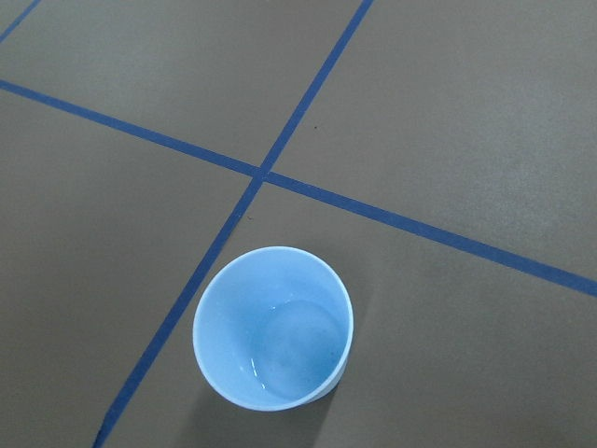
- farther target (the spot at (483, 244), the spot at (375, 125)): spot at (375, 125)
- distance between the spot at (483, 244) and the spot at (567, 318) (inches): 2.5
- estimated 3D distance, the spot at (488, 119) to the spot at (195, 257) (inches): 9.6
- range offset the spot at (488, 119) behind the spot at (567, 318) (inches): 2.8
